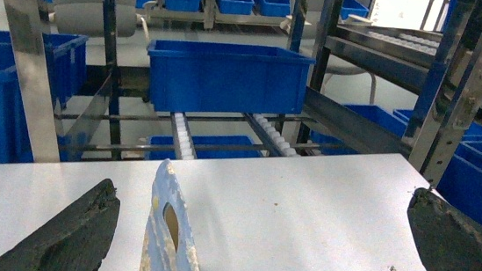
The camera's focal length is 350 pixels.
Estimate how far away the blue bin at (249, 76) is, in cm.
100.1
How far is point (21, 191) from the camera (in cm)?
47.5
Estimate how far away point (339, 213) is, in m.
0.510
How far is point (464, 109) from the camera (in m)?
0.679
